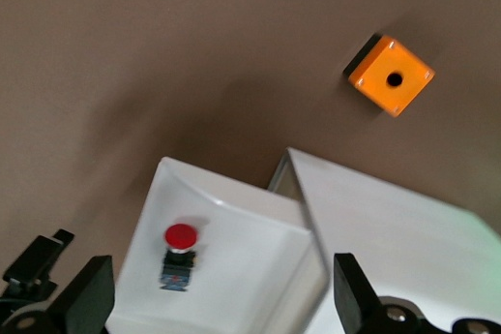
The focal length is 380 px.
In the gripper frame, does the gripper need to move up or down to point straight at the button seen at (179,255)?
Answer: Down.
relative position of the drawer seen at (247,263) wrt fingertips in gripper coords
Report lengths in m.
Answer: Right: 0.011 m, down: 0.147 m, forward: 0.285 m.
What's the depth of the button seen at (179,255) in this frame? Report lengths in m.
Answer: 0.445 m.
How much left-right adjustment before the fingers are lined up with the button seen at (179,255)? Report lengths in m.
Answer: Left: 0.069 m.
